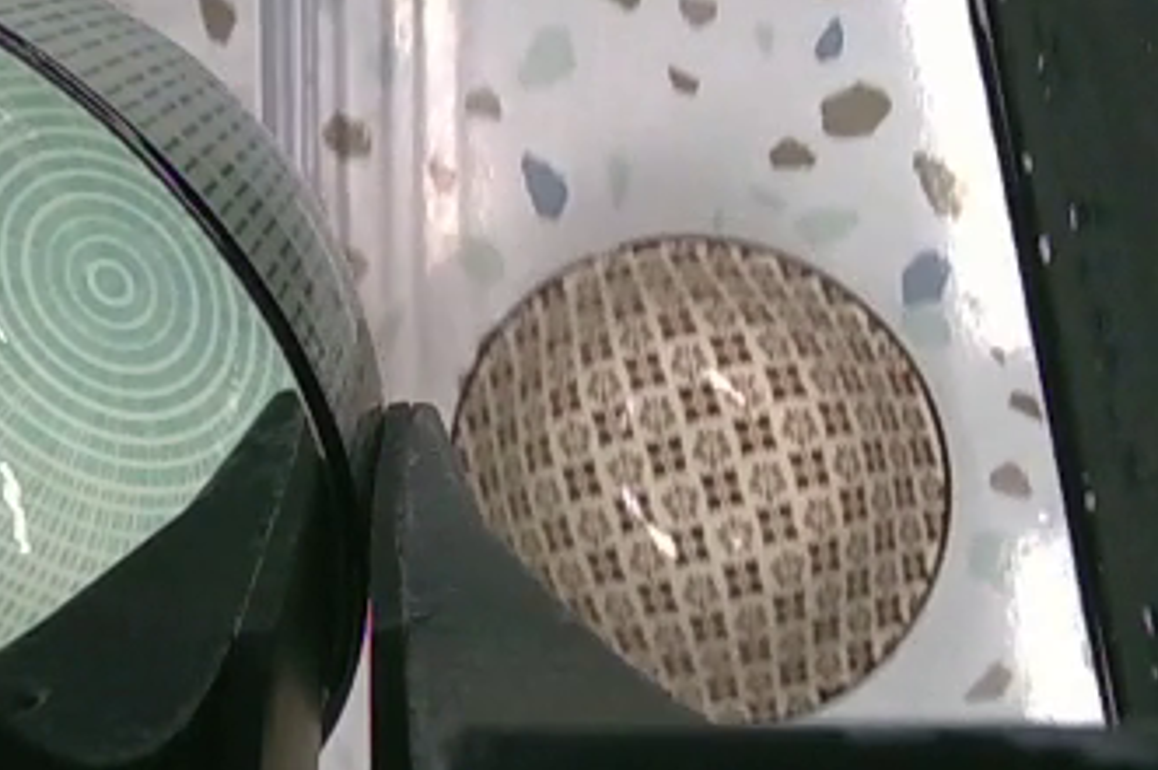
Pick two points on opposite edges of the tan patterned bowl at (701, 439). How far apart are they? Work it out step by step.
True span ≈ 11.5 cm
Opposite edges: (546, 284), (900, 638)
Span in pixels = √((900 - 546)² + (638 - 284)²) = 501 px
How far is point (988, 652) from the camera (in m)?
0.362
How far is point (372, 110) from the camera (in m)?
0.407
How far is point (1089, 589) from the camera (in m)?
0.359
